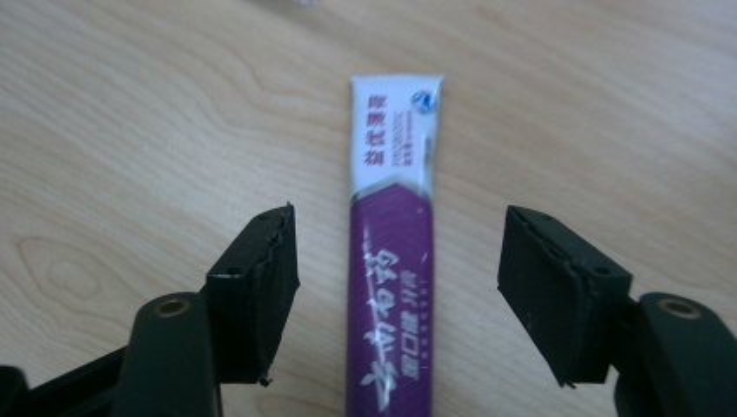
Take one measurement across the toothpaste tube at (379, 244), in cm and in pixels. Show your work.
Real size ≈ 3.3 cm
Endpoints: (351, 244), (432, 246)
Size in the image = √((432 - 351)² + (246 - 244)²) = 81 px
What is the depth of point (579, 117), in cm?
19.1
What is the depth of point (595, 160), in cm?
18.2
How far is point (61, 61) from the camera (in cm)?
20.0
